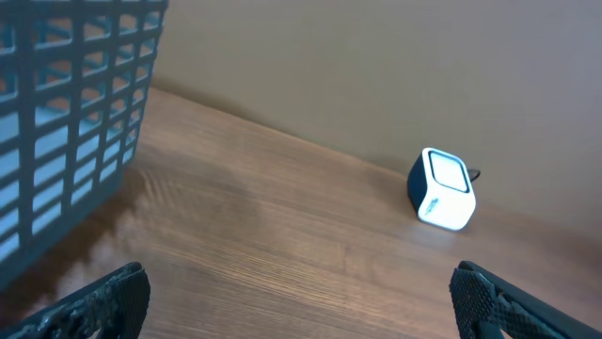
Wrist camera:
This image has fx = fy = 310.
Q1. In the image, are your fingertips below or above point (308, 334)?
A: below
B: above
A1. B

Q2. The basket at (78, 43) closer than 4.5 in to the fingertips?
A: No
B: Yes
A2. A

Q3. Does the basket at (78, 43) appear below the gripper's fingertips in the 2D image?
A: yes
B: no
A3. B

